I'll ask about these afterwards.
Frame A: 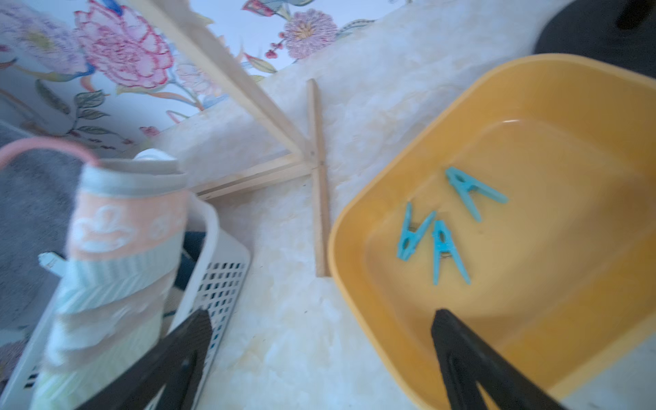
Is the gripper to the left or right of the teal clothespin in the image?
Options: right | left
left

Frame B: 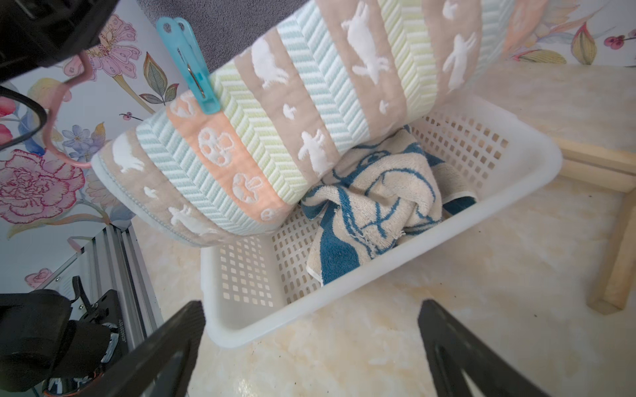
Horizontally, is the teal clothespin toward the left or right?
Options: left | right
left

